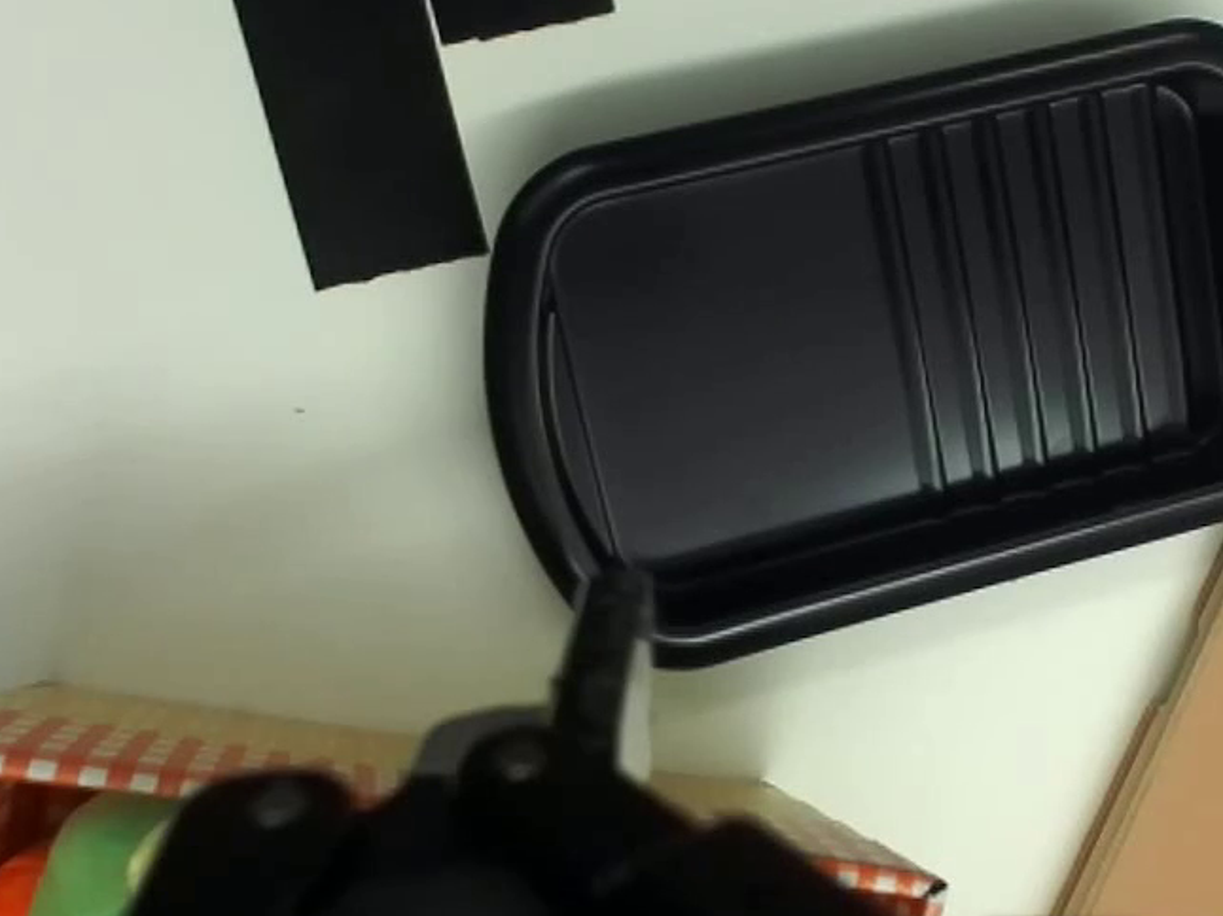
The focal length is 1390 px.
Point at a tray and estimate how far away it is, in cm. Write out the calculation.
Position in the image: (907, 320)
Edge pixels: (857, 92), (967, 587)
Size in the image = √((967 − 857)² + (587 − 92)²) = 507 px
True size ≈ 15.1 cm
Depth = focal length × true size ÷ size in the image = 1390 × 15.1 ÷ 507 = 41.4 cm
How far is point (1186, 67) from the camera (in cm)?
40.3
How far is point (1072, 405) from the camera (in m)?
0.443
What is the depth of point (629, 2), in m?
0.396
